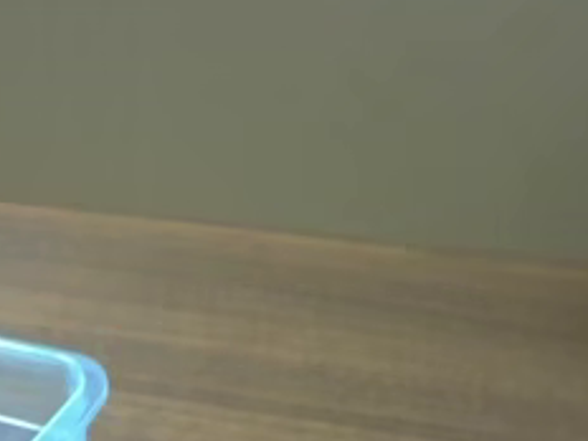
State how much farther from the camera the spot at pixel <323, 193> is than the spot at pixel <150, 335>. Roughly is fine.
How much farther the spot at pixel <323, 193> is than the spot at pixel <150, 335> from the camera: 5 in.
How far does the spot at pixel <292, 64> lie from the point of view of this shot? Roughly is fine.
Seen from the camera, the spot at pixel <292, 64> lies at a depth of 23 in.
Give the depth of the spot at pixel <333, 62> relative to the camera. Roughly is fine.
The distance from the camera to the spot at pixel <333, 62> is 23 in.
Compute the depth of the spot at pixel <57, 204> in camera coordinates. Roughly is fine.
In this image, the depth of the spot at pixel <57, 204> is roughly 26 in.
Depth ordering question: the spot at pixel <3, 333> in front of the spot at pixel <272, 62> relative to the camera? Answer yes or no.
Yes.
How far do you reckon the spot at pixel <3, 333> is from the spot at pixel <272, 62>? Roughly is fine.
The distance separating the spot at pixel <3, 333> and the spot at pixel <272, 62> is roughly 10 in.
